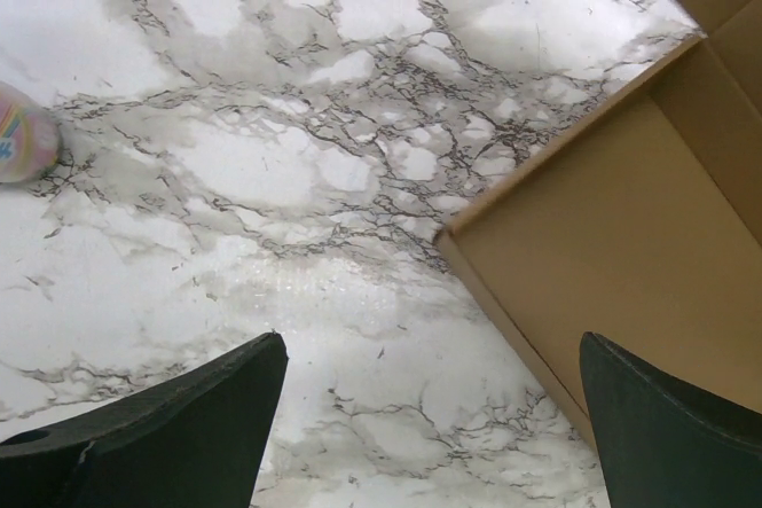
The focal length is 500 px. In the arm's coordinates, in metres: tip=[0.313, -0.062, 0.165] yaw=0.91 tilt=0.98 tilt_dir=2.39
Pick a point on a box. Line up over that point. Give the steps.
Box: at (712, 229)
Where the gripper would land: (404, 339)
Gap right in the image ≈ 0.203 m
Gap up in the image ≈ 0.072 m
Image right, in the arm's axes = (cos(yaw), sin(yaw)) = (cos(0.91), sin(0.91)) = (0.614, 0.790)
Image up, in the arm's axes = (-sin(yaw), cos(yaw)) = (-0.790, 0.614)
Move = gap right × image right + gap up × image up = 0.203 × (0.614, 0.790) + 0.072 × (-0.790, 0.614) = (0.068, 0.205) m
New position = tip + move = (0.313, -0.062) + (0.068, 0.205) = (0.381, 0.143) m
Distance to move = √(0.068² + 0.205²) = 0.216 m
Lined up before moving (within 0.02 m)? 0.216 ≥ 0.02, so no
